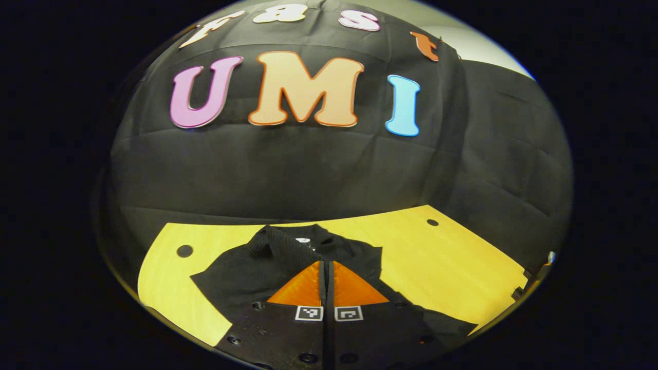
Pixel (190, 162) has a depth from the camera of 37.3 cm.
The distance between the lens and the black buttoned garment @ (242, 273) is 23.0 cm.
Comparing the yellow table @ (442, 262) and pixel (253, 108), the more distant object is pixel (253, 108).
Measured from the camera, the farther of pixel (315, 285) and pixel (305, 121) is pixel (305, 121).
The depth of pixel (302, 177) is 50.6 cm.
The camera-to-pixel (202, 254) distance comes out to 25.7 cm.
